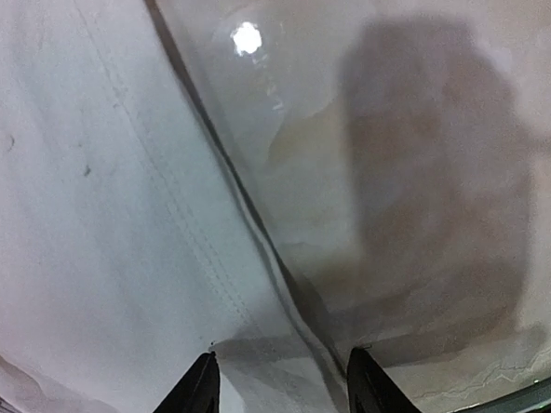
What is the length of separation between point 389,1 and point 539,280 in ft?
0.29

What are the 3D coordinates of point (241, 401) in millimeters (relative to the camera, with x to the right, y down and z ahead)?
(-14, 80, 113)

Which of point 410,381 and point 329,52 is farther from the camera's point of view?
point 410,381

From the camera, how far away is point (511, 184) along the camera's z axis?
0.06 meters

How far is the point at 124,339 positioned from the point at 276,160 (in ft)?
0.32

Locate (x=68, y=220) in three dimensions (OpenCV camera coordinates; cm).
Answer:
(-7.0, 0.5, 9.1)

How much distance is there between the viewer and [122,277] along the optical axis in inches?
3.78

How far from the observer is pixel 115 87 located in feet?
0.23

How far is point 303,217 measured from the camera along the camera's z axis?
7.6 cm

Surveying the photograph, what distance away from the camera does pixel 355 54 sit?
0.06 m

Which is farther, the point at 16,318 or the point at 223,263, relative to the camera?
the point at 16,318

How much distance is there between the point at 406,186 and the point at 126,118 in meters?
0.07

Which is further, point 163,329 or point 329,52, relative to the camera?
point 163,329

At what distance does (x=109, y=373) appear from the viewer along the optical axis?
0.13m

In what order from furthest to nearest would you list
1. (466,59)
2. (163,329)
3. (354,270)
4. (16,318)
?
(16,318), (163,329), (354,270), (466,59)

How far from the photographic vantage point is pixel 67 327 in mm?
119

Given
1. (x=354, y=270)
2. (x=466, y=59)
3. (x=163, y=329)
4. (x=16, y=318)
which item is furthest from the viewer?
(x=16, y=318)

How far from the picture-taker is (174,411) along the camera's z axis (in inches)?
2.37

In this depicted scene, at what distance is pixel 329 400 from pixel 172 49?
0.12 meters

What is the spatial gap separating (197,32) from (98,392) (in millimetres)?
184

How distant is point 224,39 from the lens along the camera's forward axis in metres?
0.06

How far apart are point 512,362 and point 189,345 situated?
0.393 feet

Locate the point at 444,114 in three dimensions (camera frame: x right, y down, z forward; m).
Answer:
(0.037, -0.020, 0.061)
